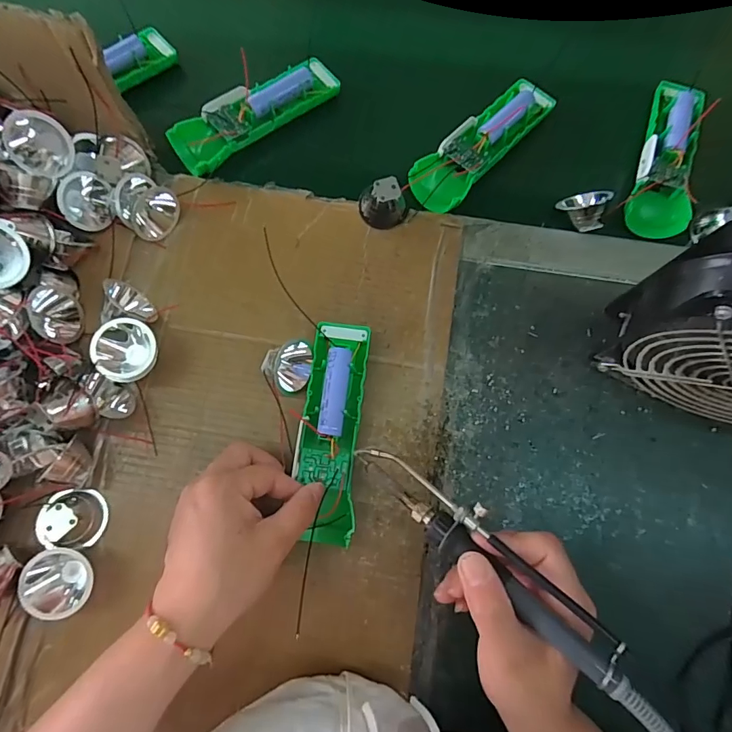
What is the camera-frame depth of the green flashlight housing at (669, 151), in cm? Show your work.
Opposite edges: (691, 87), (648, 239)
True size across the view ≈ 13.7 cm
Size in the image = sqrt((691 - 648)^2 + (239 - 87)^2) = 158 px
Focal length ≈ 450 px
Depth = focal length * true size / size in the image = 450 * 13.7 / 158 = 39.0 cm
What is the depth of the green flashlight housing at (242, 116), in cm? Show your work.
Opposite edges: (178, 158), (325, 65)
True size across the view ≈ 15.8 cm
Size in the image = sqrt((325 - 178)^2 + (158 - 65)^2) = 174 px
Depth = focal length * true size / size in the image = 450 * 15.8 / 174 = 40.9 cm
